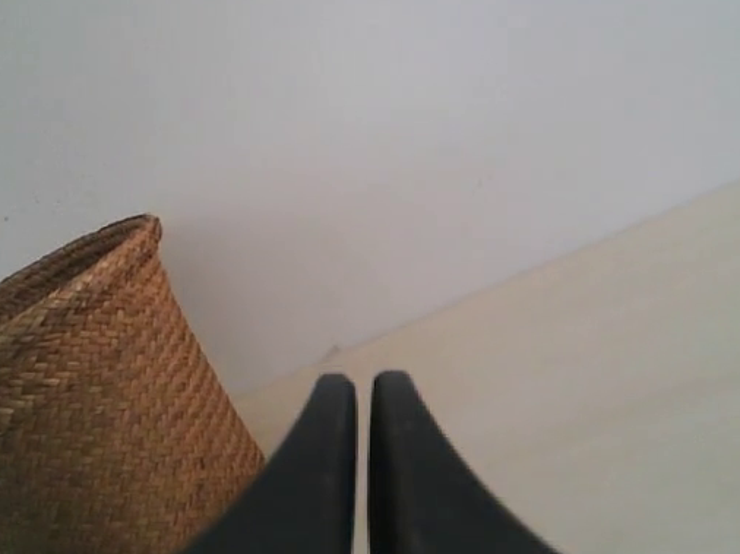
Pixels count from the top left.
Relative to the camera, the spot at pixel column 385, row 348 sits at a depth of 0.710 meters.
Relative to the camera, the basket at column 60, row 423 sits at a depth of 0.479 meters.
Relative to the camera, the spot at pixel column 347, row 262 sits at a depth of 0.708 meters.
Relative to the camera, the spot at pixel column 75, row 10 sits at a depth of 0.620 meters.
